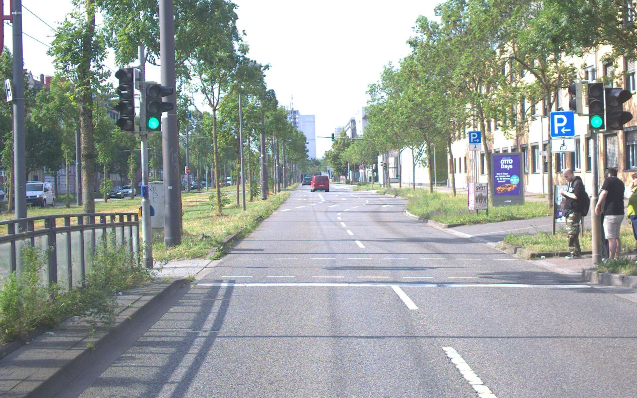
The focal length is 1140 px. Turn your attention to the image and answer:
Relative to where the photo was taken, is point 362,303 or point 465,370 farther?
point 362,303

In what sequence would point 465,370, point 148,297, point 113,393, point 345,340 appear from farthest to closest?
point 148,297, point 345,340, point 465,370, point 113,393

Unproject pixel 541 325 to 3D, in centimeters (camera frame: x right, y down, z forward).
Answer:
(243, 139, 1222)

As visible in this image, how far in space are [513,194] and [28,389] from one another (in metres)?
42.5

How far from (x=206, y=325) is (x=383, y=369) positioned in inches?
130

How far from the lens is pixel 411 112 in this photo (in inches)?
2631

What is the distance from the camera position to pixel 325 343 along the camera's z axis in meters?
10.8

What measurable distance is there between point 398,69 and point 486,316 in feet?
219

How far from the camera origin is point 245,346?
10.8 meters

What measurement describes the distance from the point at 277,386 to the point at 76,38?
365 inches

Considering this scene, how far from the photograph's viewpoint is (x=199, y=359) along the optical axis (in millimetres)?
9827

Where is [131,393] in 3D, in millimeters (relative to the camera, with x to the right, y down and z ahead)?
(-1349, 1438, 8301)

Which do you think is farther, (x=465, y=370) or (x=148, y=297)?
(x=148, y=297)

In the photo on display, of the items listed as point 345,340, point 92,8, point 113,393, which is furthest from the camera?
point 92,8

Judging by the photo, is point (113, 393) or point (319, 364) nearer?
point (113, 393)

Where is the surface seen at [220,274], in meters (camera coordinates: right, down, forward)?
(-1.59, 1.29, 18.70)

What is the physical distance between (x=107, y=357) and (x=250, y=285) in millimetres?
7159

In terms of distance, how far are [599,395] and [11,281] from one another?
4.81m

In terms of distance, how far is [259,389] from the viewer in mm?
8400

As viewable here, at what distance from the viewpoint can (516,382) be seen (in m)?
8.62

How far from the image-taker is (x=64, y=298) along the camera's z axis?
1056 centimetres

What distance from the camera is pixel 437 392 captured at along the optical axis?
827 cm

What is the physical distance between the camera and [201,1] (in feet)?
92.5
